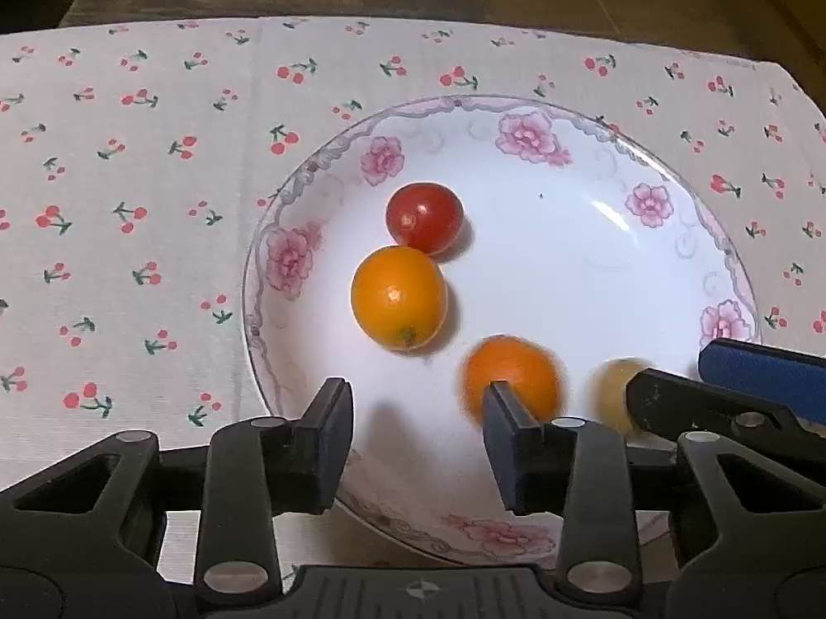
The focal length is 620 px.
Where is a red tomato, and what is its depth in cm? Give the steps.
Pixel: (424, 218)
Edge pixels: (387, 202), (462, 230)
Size in pixels = √((462 - 387)² + (230 - 202)²) = 80 px
True size ≈ 2.9 cm
Distance from the camera = focal length × true size / size in pixels = 620 × 2.9 / 80 = 22.5 cm
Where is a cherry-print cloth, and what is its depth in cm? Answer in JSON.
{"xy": [36, 225], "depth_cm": 23.1}
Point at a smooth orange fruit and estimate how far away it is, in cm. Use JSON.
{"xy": [399, 297], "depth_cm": 19.9}
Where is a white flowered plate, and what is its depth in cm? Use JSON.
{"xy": [663, 208], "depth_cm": 24.3}
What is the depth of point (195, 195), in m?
0.25
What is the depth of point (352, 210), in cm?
23.7
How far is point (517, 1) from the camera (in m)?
0.83
